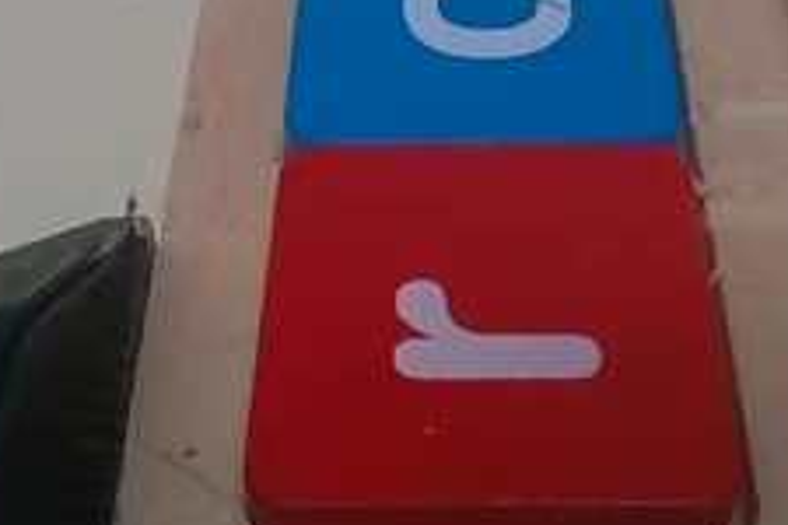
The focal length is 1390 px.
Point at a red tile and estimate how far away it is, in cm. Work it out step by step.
Location: (565, 418)
Opposite edges: (260, 350), (723, 350)
Size in the image = 723 - 260 = 463 px
True size ≈ 3.1 cm
Depth = focal length × true size / size in the image = 1390 × 3.1 / 463 = 9.3 cm
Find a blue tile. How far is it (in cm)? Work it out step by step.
Location: (457, 22)
Opposite edges: (298, 23), (666, 19)
Size in the image = √((666 - 298)² + (23 - 19)²) = 368 px
True size ≈ 3.1 cm
Depth = focal length × true size / size in the image = 1390 × 3.1 / 368 = 11.7 cm
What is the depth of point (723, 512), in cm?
8.5
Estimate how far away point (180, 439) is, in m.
0.094
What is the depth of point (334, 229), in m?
0.101
